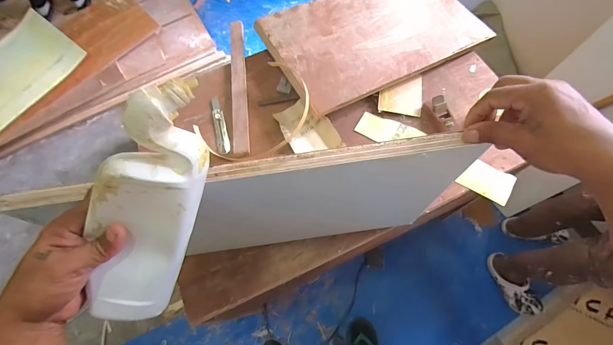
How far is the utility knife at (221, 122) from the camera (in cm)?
79.6
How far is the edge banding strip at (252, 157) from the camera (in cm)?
75.9
